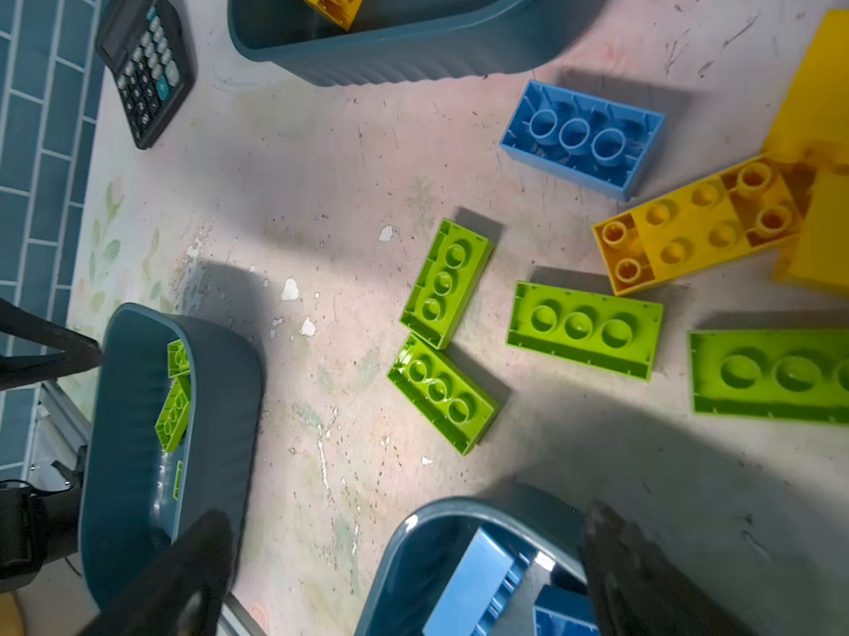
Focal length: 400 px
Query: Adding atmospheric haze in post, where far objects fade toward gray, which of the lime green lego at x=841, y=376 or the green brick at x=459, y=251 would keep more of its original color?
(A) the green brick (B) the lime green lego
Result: B
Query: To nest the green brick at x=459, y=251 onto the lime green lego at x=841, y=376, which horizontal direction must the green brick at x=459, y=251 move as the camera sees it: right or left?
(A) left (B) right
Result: B
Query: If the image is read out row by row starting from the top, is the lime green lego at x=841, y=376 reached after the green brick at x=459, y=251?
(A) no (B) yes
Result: B
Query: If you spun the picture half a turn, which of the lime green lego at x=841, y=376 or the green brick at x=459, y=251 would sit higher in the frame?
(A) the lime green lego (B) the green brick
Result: A
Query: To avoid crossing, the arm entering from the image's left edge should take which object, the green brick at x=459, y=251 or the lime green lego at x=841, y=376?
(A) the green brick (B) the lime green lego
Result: A
